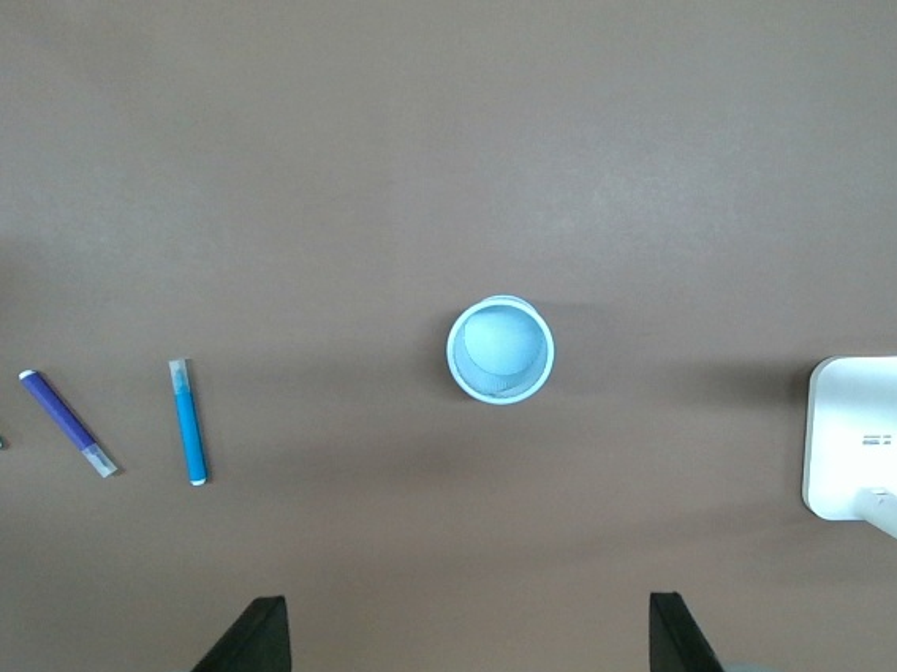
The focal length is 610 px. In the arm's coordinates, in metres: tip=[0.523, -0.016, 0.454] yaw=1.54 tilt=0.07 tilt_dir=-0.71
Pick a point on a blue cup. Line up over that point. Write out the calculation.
Blue cup: pixel (500, 347)
Going straight down, the gripper lands at: (514, 366)
Gap right in the picture ≈ -0.013 m
Gap up in the picture ≈ 0.019 m
Picture right, in the arm's axes = (cos(yaw), sin(yaw)) = (cos(1.54), sin(1.54)) = (0.031, 1.000)
Picture up, in the arm's axes = (-sin(yaw), cos(yaw)) = (-1.000, 0.031)
Move = gap right × picture right + gap up × picture up = -0.013 × (0.031, 1.000) + 0.019 × (-1.000, 0.031) = (-0.019, -0.012) m
New position = tip + move = (0.523, -0.016) + (-0.019, -0.012) = (0.504, -0.028) m
Length of the move = √((-0.019)² + (-0.012)²) = 0.022 m
Lined up to begin with (within 0.02 m)? 0.022 ≥ 0.02, so no
